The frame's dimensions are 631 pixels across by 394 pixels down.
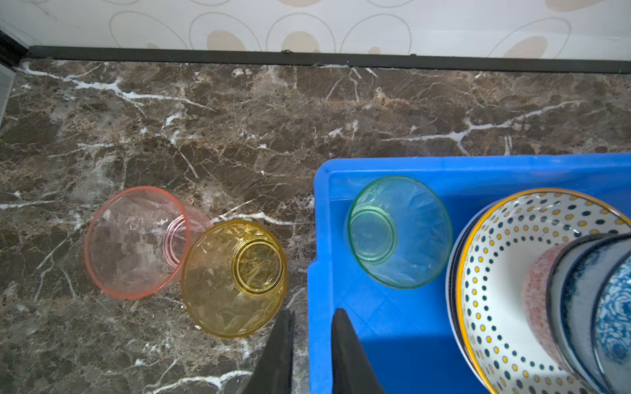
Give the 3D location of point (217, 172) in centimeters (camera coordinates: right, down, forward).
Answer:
(-12.6, -2.9, 28.4)

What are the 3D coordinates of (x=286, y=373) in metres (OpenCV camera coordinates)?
(-0.009, 0.048, 0.065)

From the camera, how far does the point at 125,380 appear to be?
0.239 m

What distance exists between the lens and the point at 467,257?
21.4 cm

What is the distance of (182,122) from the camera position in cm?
29.5

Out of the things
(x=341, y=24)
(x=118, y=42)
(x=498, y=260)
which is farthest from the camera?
(x=118, y=42)

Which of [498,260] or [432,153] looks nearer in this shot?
[498,260]

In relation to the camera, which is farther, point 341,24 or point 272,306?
point 341,24

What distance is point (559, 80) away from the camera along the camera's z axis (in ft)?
1.049

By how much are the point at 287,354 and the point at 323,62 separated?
1.104ft

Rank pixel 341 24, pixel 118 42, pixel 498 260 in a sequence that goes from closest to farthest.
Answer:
pixel 498 260, pixel 341 24, pixel 118 42

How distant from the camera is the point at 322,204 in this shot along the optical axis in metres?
0.180

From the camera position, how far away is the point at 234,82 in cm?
30.7

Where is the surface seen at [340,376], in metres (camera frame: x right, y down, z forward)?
(0.008, 0.051, 0.068)

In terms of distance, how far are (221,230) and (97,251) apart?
0.105 metres

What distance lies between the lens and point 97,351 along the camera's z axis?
243 mm

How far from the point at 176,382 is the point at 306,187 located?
0.807 feet

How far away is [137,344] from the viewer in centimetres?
24.6

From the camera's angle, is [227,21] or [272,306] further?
[227,21]

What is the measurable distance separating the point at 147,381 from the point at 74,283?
0.450ft

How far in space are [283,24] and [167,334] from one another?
1.278 ft

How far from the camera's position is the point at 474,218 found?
9.27 inches

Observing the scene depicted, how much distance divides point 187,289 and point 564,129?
1.567 feet
